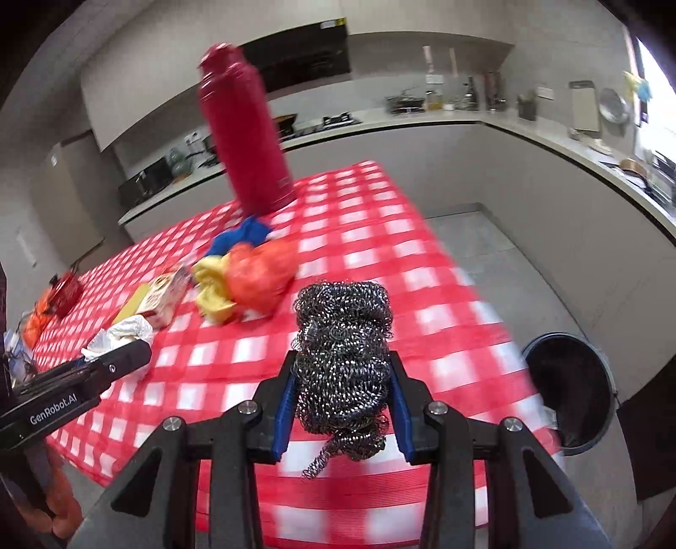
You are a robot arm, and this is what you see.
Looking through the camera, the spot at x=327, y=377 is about 9 centimeters away.
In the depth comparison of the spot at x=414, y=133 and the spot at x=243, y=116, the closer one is the spot at x=243, y=116.
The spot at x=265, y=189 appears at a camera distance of 45 centimeters.
